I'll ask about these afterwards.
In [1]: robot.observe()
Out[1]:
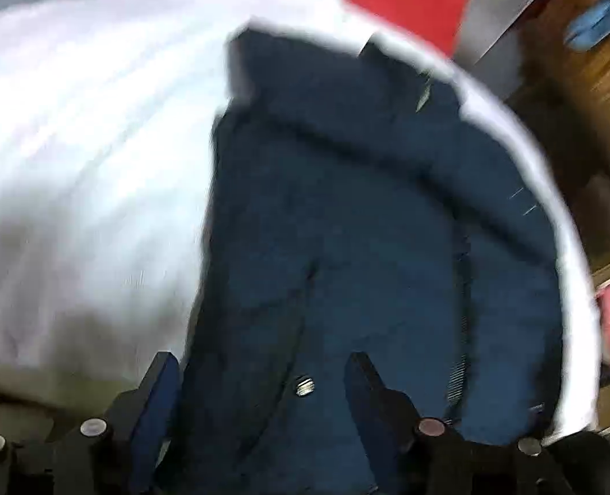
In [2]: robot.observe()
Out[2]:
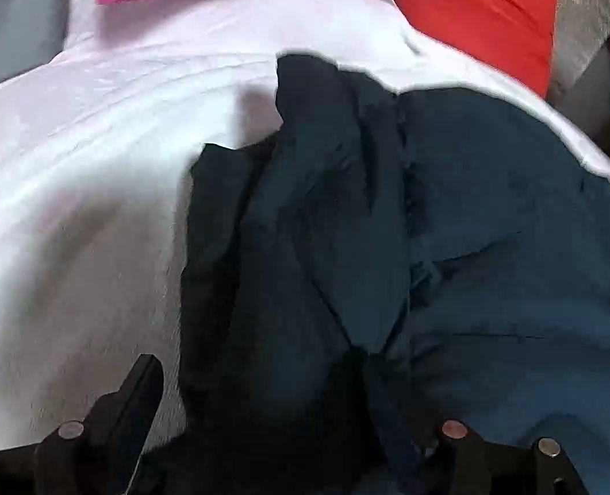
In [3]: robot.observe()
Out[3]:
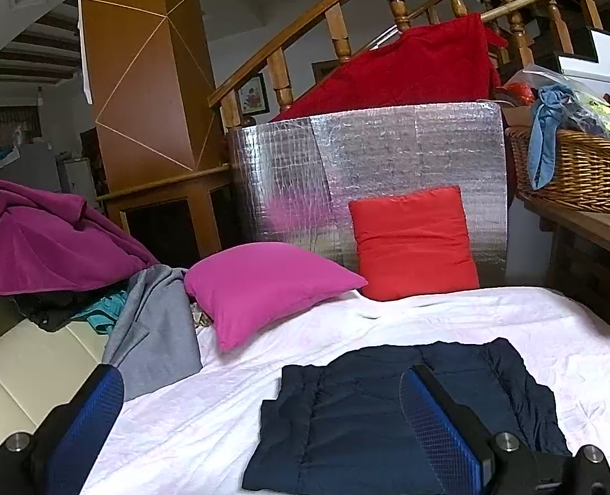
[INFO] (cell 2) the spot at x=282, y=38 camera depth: 30.9 cm.
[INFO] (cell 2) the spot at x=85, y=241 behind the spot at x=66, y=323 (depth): 2.5 cm.
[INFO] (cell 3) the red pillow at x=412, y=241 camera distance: 106.0 cm.
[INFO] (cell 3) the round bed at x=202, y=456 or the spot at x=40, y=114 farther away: The spot at x=40, y=114.
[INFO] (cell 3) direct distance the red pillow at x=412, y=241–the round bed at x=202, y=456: 83.8 cm.
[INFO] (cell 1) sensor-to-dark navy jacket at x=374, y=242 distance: 30.5 cm.
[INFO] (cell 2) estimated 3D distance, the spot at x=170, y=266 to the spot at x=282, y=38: 25.9 cm.
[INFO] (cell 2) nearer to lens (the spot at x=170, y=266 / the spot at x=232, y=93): The spot at x=170, y=266.
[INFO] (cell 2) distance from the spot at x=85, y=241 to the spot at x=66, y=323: 5.2 cm.
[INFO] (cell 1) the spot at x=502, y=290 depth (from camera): 35.2 cm.
